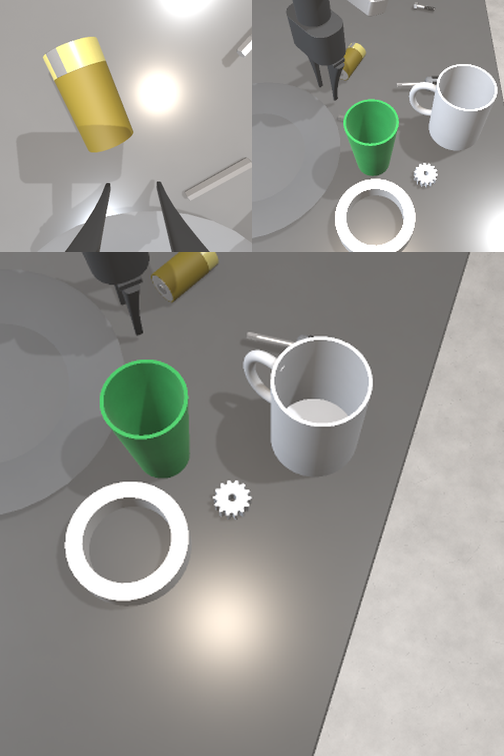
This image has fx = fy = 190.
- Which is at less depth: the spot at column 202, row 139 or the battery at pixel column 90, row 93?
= battery at pixel column 90, row 93
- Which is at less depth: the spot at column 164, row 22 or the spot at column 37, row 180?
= spot at column 164, row 22
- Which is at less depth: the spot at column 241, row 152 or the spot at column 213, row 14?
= spot at column 213, row 14
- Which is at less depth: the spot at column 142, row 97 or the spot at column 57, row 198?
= spot at column 142, row 97
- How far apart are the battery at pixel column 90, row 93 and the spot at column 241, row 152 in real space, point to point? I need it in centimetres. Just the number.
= 13
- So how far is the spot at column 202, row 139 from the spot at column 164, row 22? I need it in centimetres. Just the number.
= 9
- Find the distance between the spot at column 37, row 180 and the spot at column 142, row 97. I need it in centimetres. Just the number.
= 11
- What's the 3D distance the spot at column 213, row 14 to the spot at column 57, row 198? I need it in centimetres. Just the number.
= 18
